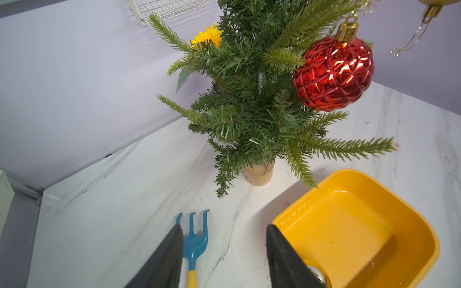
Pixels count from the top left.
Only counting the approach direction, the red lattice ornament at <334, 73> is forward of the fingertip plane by 69mm.
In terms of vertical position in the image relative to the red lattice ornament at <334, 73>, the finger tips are further down.
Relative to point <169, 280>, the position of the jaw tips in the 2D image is higher.
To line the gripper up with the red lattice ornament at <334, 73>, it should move 82mm right and 76mm up.
